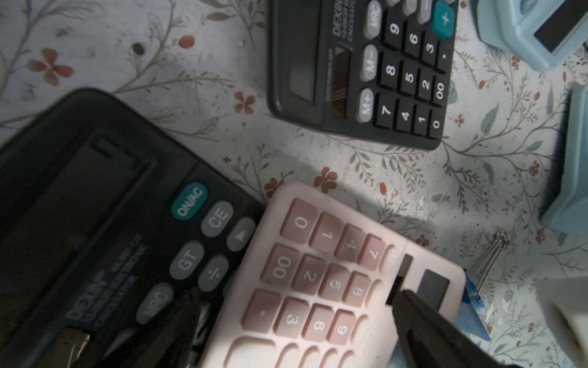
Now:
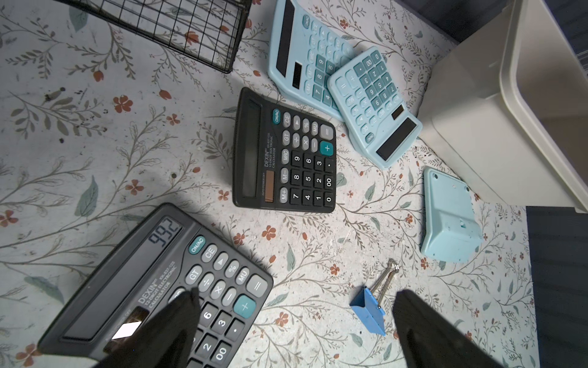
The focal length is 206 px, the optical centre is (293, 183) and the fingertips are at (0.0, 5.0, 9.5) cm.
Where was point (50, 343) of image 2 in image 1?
out of view
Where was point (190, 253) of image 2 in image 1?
[175, 218]
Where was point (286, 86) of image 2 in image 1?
out of view
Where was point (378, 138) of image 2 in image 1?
[540, 6]
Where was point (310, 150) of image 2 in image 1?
[417, 17]
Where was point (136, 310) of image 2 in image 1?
[66, 332]
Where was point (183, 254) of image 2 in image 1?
[161, 220]
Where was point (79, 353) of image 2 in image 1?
out of view
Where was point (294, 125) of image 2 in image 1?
out of view
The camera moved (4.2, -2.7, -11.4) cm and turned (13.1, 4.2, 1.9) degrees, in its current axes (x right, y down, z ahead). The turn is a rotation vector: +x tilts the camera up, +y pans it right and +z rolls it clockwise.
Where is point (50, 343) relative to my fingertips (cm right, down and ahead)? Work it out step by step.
In image 1: out of view, so can't triangulate
Depth by eye ≈ 14.0 cm
Right of the camera ≈ -16.6 cm
Down from the camera ≈ 10.1 cm
From the fingertips = (right, down, depth) - fingertips = (-16.6, 10.1, 14.0) - (0.0, 5.0, 9.5) = (-16.6, 5.1, 4.5) cm
Between the fingers? no
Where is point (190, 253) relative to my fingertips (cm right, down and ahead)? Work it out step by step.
In image 1: (175, 218)
Lens distortion: small
With the camera's turn undone = (175, 218) rotated by (-13.1, -4.2, -1.9) degrees = (146, 277)
Shift in x = 146 - 190 = -44 px
Pixels from centre = 146 - 293 = -147 px
Depth = (focal length · move right - pixels from centre · move ahead) / shift = (206 · 4.2 - (-147) · (-11.4)) / (-44) = (865.2 - 1675.8) / (-44) = -810.6 / (-44) = 18.4 cm
Right of the camera ≈ -9.2 cm
Down from the camera ≈ 5.8 cm
From the fingertips = (right, down, depth) - fingertips = (-9.2, 5.8, 18.4) - (0.0, 5.0, 9.5) = (-9.2, 0.8, 8.9) cm
Between the fingers? no
